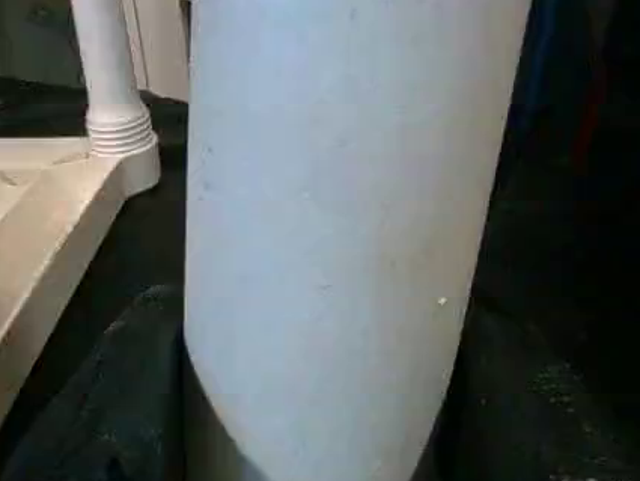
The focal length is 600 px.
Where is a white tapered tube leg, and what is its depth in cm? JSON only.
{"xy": [362, 14], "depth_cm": 6.2}
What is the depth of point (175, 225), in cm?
43.9
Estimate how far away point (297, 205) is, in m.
0.070
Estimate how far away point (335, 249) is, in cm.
7.1
